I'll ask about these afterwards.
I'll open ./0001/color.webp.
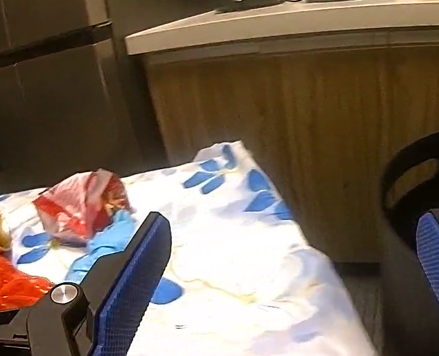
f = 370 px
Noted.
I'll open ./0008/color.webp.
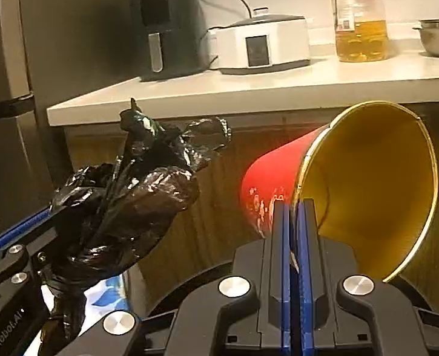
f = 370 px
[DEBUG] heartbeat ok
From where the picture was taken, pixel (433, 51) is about 89.4 cm away.
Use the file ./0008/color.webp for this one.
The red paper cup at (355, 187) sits 16.3 cm from the camera.
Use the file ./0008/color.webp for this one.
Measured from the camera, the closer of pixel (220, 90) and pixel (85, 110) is pixel (220, 90).
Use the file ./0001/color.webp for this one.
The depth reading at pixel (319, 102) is 80.7 cm.
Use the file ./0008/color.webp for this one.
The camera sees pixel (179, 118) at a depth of 83.0 cm.
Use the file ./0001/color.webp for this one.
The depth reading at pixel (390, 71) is 70.4 cm.
